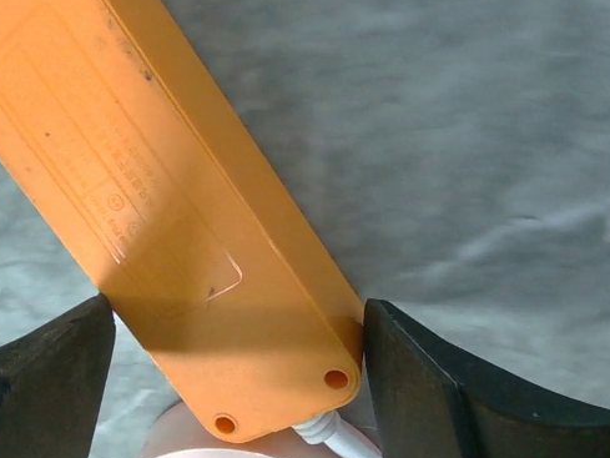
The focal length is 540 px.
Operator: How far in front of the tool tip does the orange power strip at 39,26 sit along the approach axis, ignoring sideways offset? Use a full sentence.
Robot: The gripper's remaining advance to be level with the orange power strip at 39,26 is 0.027 m.
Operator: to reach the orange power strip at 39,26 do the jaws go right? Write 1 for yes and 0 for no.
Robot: 0
